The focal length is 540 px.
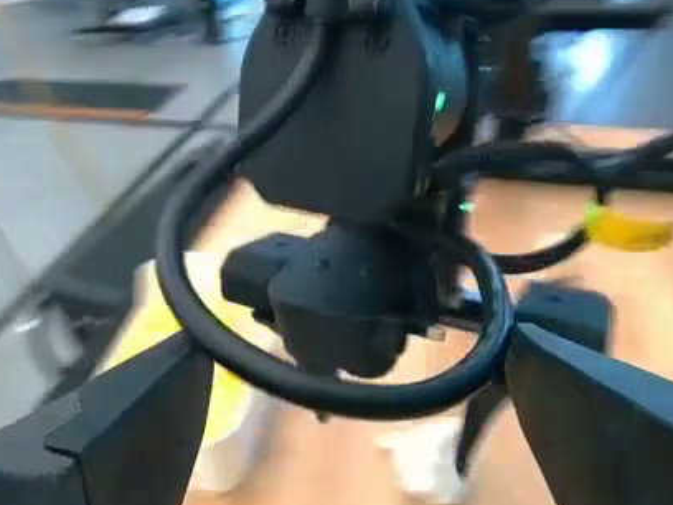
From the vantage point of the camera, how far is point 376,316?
18.3 cm

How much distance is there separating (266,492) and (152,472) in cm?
36.0

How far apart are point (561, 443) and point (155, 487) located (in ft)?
0.210

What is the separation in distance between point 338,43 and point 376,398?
0.099m

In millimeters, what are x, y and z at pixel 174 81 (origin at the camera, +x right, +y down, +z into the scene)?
(-1048, -1098, 3411)

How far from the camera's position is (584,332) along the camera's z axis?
215mm

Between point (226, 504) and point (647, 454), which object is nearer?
point (647, 454)

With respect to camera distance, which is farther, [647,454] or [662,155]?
[662,155]

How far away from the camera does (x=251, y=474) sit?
41.3 centimetres

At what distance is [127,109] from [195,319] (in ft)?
10.961

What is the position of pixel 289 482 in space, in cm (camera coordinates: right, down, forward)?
(-3.7, 17.8, 40.7)

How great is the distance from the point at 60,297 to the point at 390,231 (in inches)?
39.03

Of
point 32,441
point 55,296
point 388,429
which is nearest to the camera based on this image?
point 32,441

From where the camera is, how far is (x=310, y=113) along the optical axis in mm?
153

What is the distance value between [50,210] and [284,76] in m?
2.488

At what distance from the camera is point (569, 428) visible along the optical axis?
85 millimetres

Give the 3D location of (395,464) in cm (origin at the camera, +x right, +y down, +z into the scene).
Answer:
(4.5, 16.6, 41.6)

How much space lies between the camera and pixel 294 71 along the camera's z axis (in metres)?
0.148

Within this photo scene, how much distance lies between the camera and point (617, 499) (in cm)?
7.4

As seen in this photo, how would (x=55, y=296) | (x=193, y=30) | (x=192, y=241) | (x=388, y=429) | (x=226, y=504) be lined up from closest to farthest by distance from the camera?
1. (x=226, y=504)
2. (x=388, y=429)
3. (x=192, y=241)
4. (x=55, y=296)
5. (x=193, y=30)

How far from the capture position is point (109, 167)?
257.3cm

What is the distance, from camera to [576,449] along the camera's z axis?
0.083 metres

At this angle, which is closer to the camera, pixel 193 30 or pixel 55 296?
pixel 55 296
